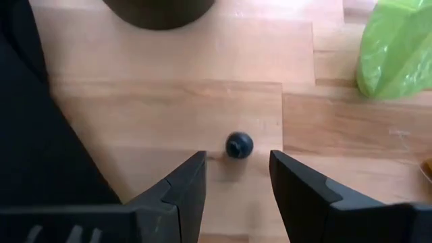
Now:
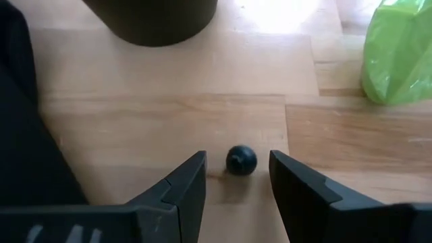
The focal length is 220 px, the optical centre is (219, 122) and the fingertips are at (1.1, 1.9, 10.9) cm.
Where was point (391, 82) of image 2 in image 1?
[382, 77]
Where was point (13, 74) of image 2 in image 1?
[25, 59]
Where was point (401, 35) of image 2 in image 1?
[396, 32]
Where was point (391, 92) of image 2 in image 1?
[380, 87]
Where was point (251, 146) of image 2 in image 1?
[249, 132]
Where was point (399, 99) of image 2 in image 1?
[387, 94]
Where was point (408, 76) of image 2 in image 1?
[398, 73]
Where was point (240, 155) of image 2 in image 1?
[238, 142]
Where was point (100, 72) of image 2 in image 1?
[106, 56]
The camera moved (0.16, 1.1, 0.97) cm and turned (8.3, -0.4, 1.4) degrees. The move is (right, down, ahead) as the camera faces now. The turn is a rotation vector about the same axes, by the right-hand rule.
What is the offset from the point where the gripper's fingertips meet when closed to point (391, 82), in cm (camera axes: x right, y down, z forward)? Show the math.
Same point in image 1: (382, 77)
Lens distortion: small
Corrected for the turn = (382, 77) rotated by (-8.3, 0.4, -1.4) degrees = (380, 105)
Disparity in y = 105 - 82 = 23 px
Pixels from centre = 105 - 122 = -17 px
Depth = (focal length * move down - pixels from centre * move ahead) / disparity = (220 * 1.1 - (-17) * 0.97) / 23 = (242 - (-16.49)) / 23 = 258.49 / 23 = 11.2 cm
Right of the camera ≈ 8.9 cm
Down from the camera ≈ -2.1 cm
From the fingertips = (right, down, depth) - fingertips = (8.9, -2.1, 11.2) - (1.1, 1.9, 10.9) = (7.8, -4.0, 0.3) cm
Would the fingertips close on that exact spot? no
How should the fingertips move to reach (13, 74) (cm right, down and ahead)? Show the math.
Same point in image 1: (25, 59)
Lens distortion: small
Corrected for the turn = (25, 59) rotated by (-8.3, 0.4, -1.4) degrees = (32, 97)
Disparity in y = 97 - 74 = 23 px
Pixels from centre = 97 - 122 = -25 px
Depth = (focal length * move down - pixels from centre * move ahead) / disparity = (220 * 1.1 - (-25) * 0.97) / 23 = (242 - (-24.25)) / 23 = 266.25 / 23 = 11.6 cm
Right of the camera ≈ -11.1 cm
Down from the camera ≈ -2.5 cm
From the fingertips = (right, down, depth) - fingertips = (-11.1, -2.5, 11.6) - (1.1, 1.9, 10.9) = (-12.2, -4.4, 0.7) cm
Would the fingertips close on that exact spot? no
